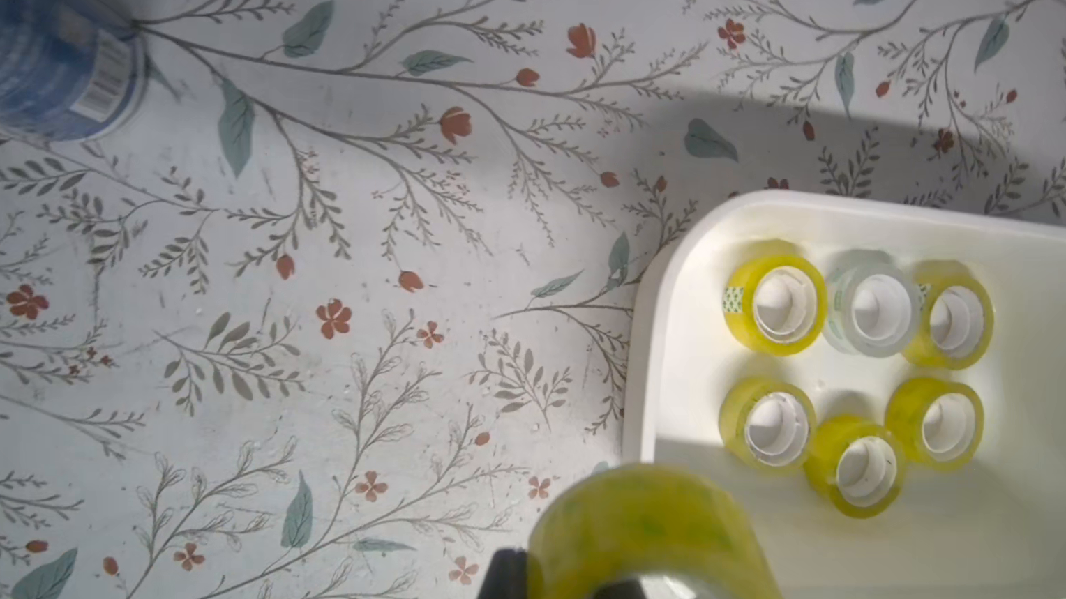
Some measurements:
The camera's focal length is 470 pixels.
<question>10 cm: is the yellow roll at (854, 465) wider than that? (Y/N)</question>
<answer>N</answer>
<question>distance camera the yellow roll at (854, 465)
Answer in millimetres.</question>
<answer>267 mm</answer>
